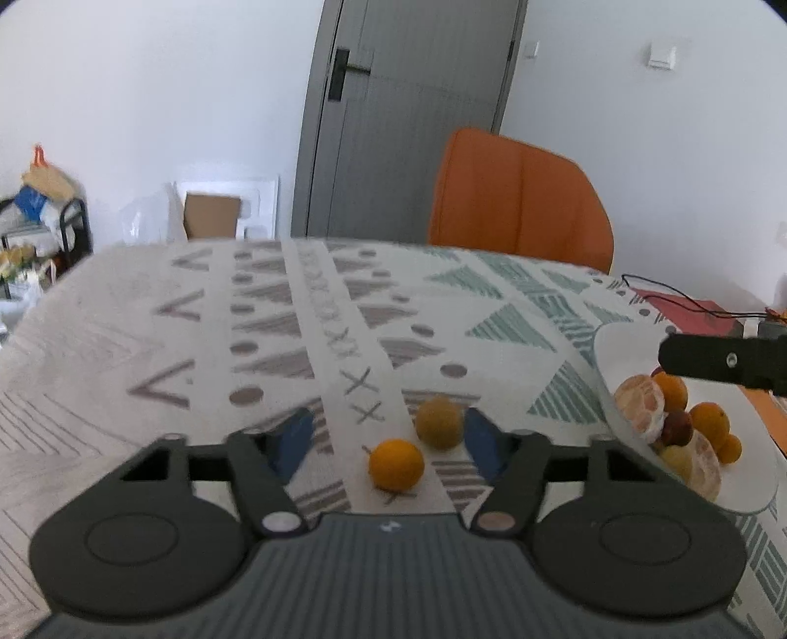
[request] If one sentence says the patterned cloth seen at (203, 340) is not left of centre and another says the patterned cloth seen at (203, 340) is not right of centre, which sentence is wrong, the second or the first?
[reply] the first
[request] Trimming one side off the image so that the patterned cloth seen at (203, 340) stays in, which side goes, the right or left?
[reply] right
